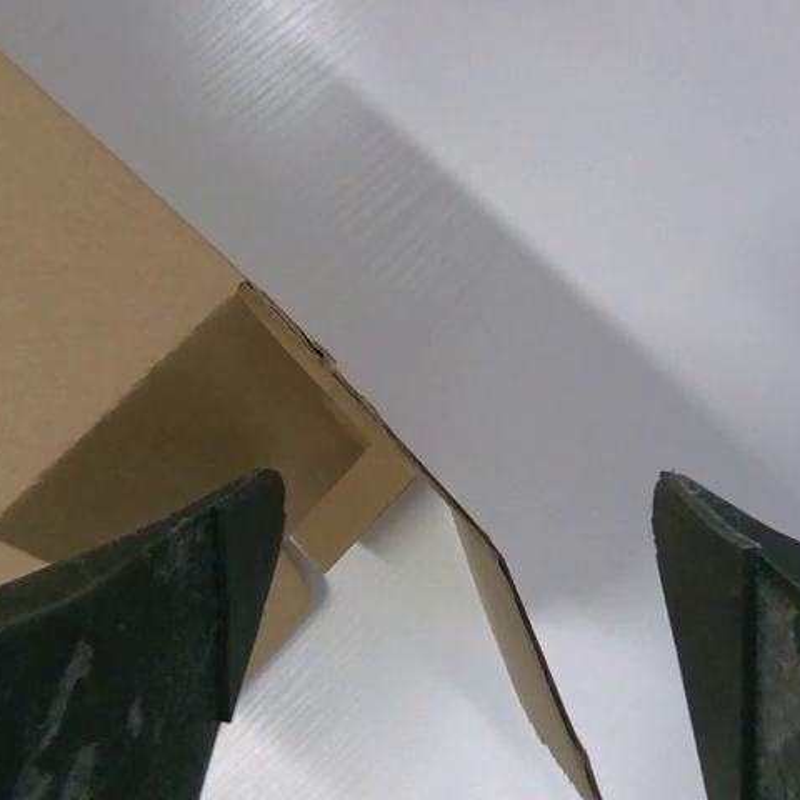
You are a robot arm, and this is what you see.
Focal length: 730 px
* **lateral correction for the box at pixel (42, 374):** Left
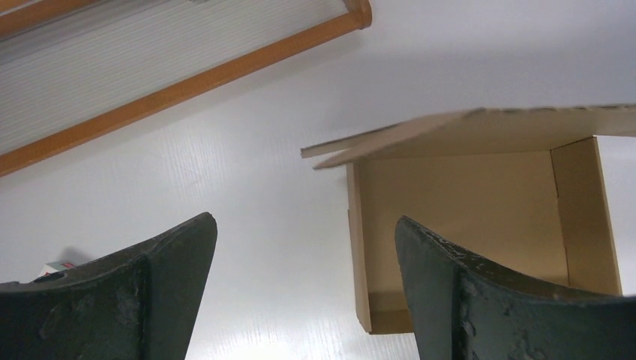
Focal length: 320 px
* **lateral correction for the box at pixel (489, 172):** Right
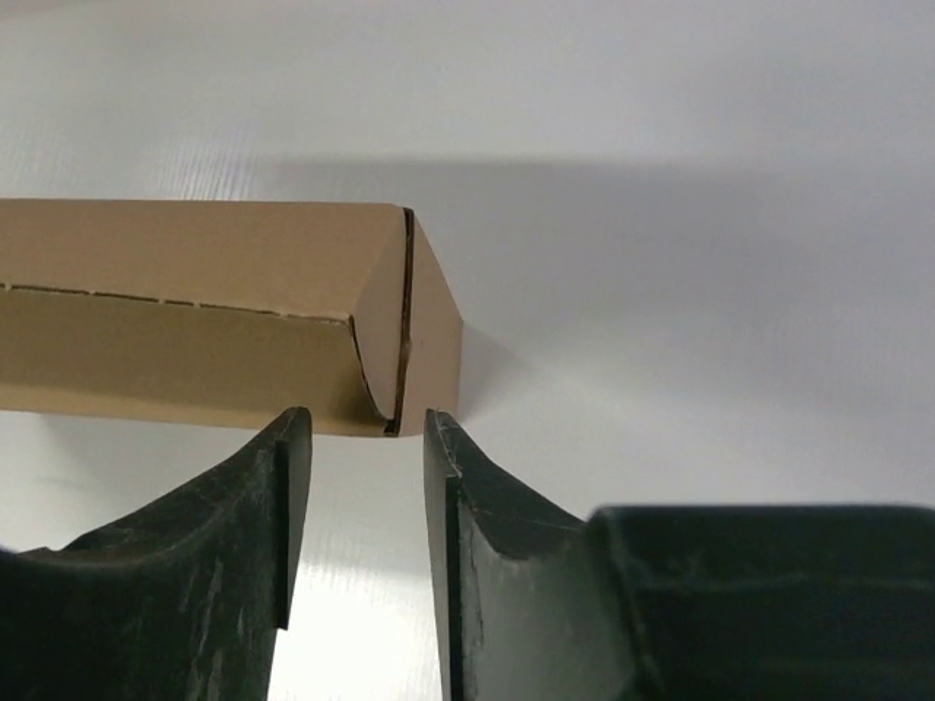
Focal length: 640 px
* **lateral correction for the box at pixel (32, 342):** Left
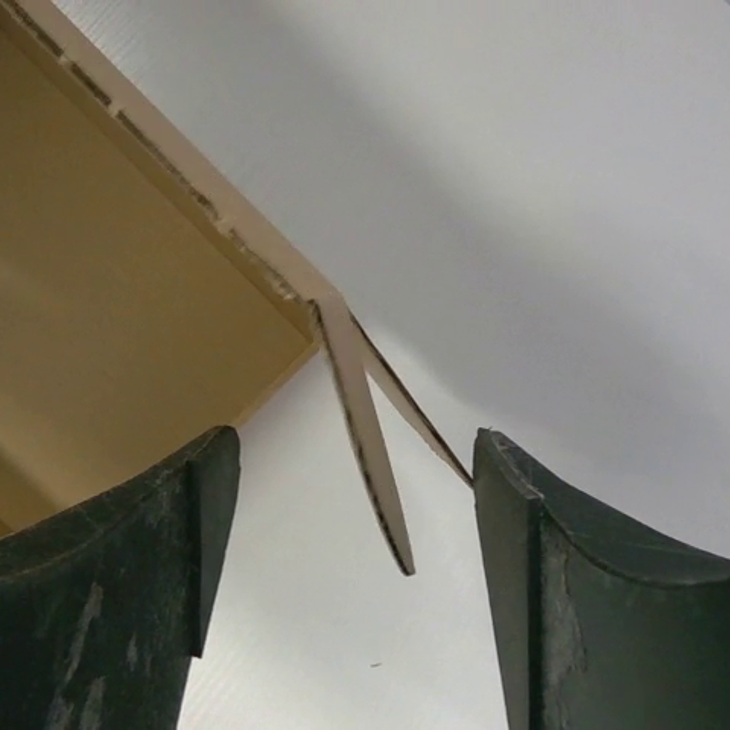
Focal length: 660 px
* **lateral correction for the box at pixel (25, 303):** Left
